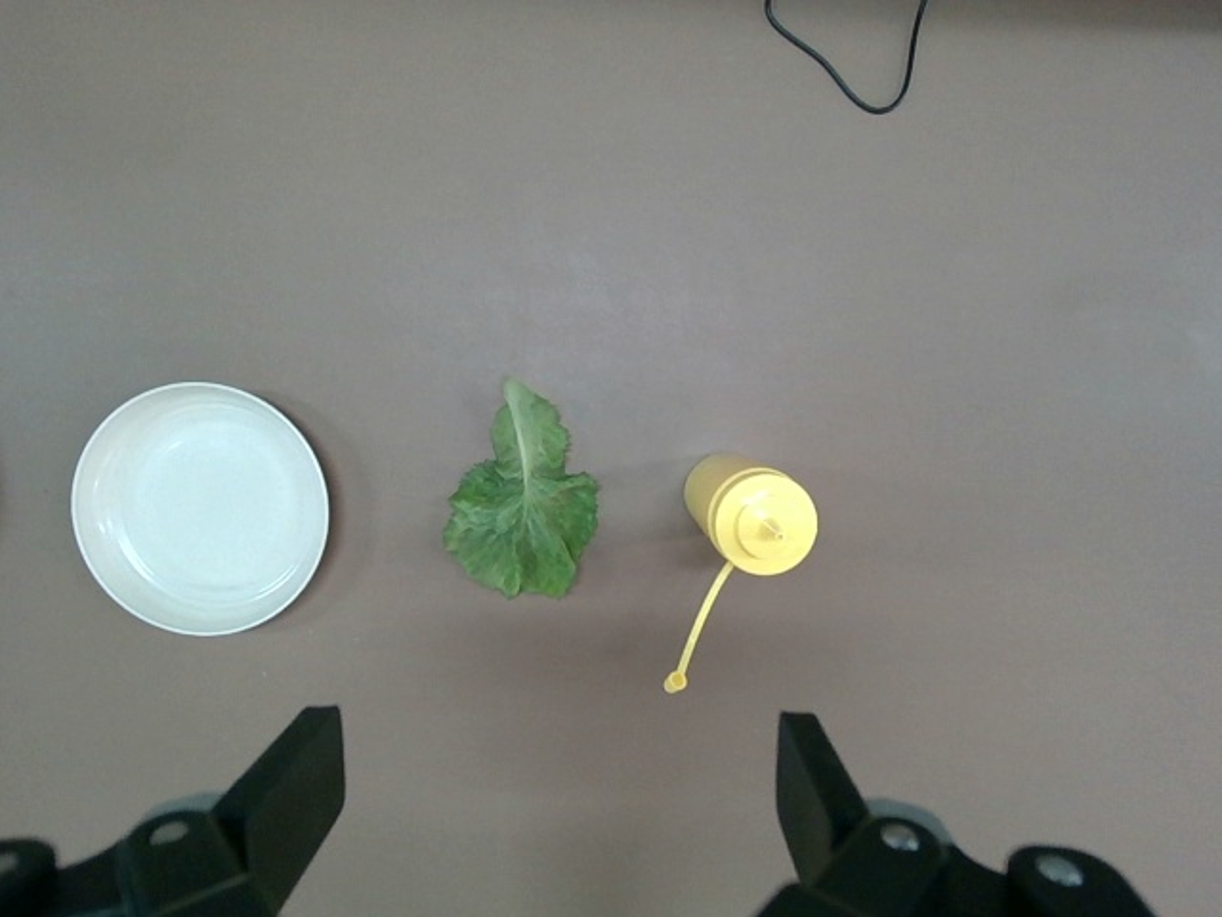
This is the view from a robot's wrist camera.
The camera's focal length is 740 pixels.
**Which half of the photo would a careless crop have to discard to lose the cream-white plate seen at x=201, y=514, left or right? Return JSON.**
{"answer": "left"}

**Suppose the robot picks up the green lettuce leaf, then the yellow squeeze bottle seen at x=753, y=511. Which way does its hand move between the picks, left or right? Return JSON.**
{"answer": "right"}

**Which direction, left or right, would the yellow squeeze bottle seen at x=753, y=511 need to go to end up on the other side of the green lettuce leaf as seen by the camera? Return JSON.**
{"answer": "left"}

